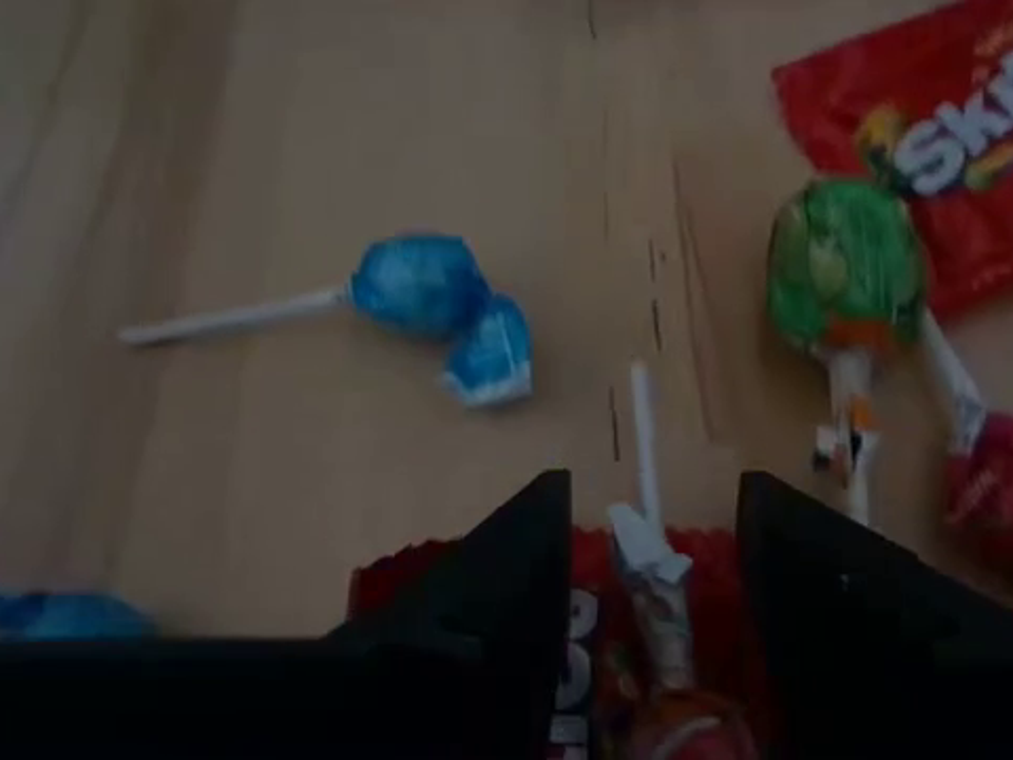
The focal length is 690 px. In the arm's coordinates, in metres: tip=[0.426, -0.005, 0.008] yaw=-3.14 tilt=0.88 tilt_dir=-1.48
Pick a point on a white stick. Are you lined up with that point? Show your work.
White stick: at (646, 457)
Where the gripper would land, going straight down: (667, 520)
Error right in the image ≈ -0.003 m
Error up in the image ≈ 0.012 m
Image right, in the arm's axes = (cos(yaw), sin(yaw)) = (cos(-3.14), sin(-3.14)) = (-1.000, -0.002)
Image up, in the arm's axes = (-sin(yaw), cos(yaw)) = (0.002, -1.000)
Move = error right × image right + error up × image up = -0.003 × (-1.000, -0.002) + 0.012 × (0.002, -1.000) = (0.003, -0.012) m
Target = tip + move = (0.426, -0.005) + (0.003, -0.012) = (0.429, -0.017) m
Distance to move = √(0.003² + (-0.012)²) = 0.012 m
Lined up (within 0.02 m)? 0.012 < 0.02, so yes
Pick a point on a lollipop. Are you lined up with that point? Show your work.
Lollipop: at (659, 708)
Where the gripper would land, going straight down: (667, 520)
Error right in the image ≈ -0.002 m
Error up in the image ≈ -0.030 m
Image right, in the arm's axes = (cos(yaw), sin(yaw)) = (cos(-3.14), sin(-3.14)) = (-1.000, -0.002)
Image up, in the arm's axes = (-sin(yaw), cos(yaw)) = (0.002, -1.000)
Move = error right × image right + error up × image up = -0.002 × (-1.000, -0.002) + (-0.030) × (0.002, -1.000) = (0.002, 0.030) m
Target = tip + move = (0.426, -0.005) + (0.002, 0.030) = (0.428, 0.025) m
Distance to move = √(0.002² + 0.030²) = 0.030 m
Lined up (within 0.02 m)? 0.030 ≥ 0.02, so no
